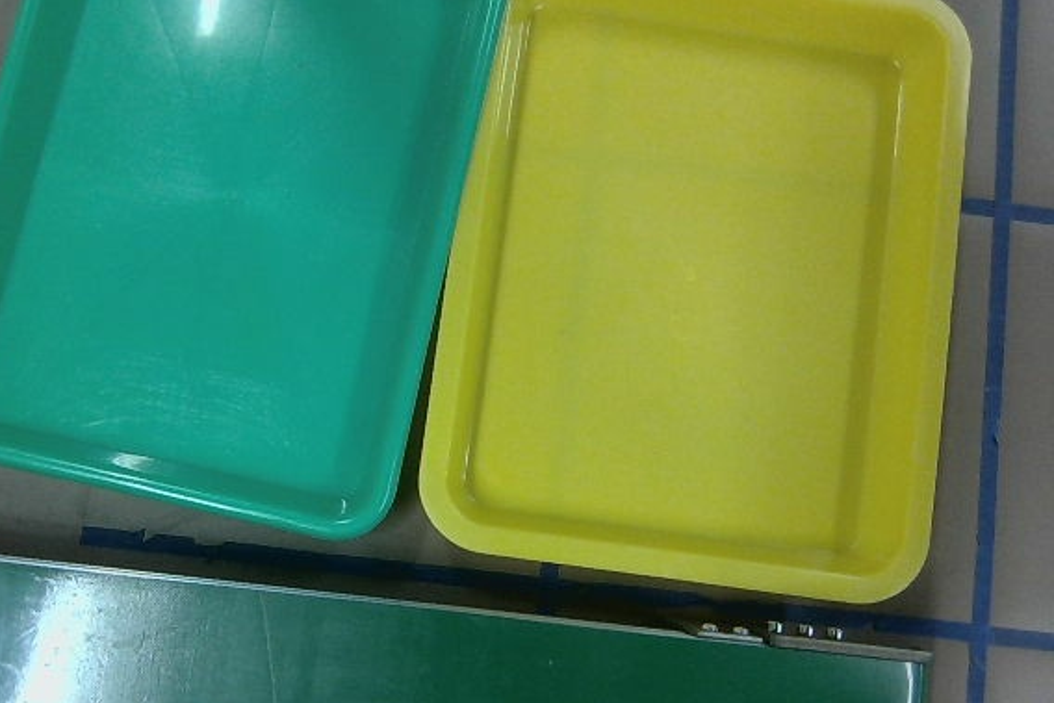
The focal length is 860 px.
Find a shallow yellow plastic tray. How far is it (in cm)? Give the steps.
Location: (693, 357)
Edge pixels: (452, 258), (949, 304)
Apparent size = √((949 - 452)² + (304 - 258)²) = 499 px
Actual size ≈ 25.8 cm
Depth = focal length · actual size / apparent size = 860 · 25.8 / 499 = 44.5 cm
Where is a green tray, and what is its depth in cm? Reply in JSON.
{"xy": [186, 306], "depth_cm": 46.1}
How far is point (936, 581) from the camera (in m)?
0.463
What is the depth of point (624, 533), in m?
0.453
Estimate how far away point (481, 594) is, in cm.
45.6
